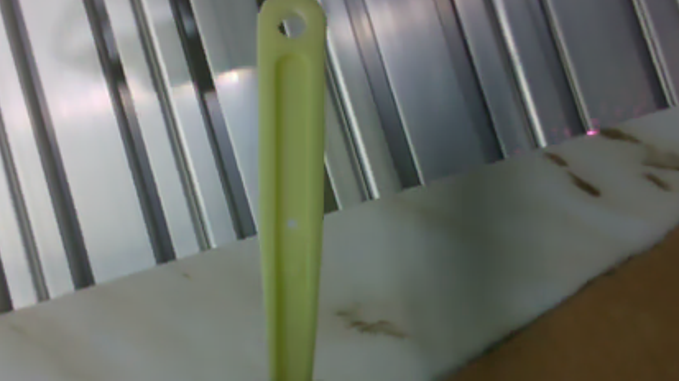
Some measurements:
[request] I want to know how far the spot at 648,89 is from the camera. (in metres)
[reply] 0.346
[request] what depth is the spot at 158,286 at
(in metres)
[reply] 0.339
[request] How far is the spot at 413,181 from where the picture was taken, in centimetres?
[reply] 34.4
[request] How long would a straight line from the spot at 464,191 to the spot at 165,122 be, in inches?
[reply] 5.6
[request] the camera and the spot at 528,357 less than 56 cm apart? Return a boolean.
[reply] true
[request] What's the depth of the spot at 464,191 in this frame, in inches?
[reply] 13.5
